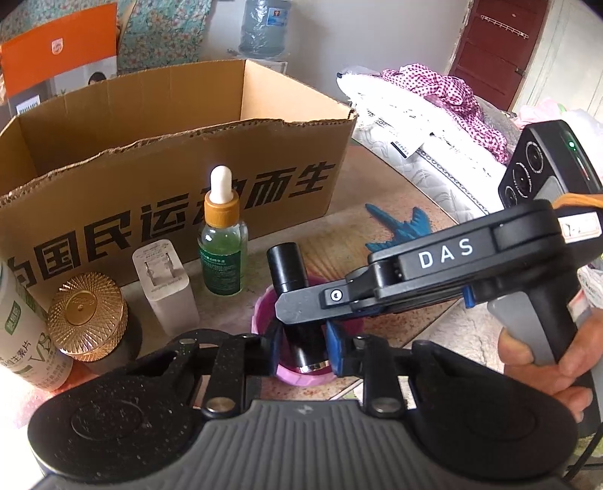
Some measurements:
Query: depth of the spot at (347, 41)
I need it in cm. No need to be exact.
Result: 160 cm.
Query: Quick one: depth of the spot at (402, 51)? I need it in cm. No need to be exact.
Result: 185 cm.
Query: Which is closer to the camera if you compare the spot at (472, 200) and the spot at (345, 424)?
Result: The spot at (345, 424).
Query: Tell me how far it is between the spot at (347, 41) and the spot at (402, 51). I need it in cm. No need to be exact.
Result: 62 cm.
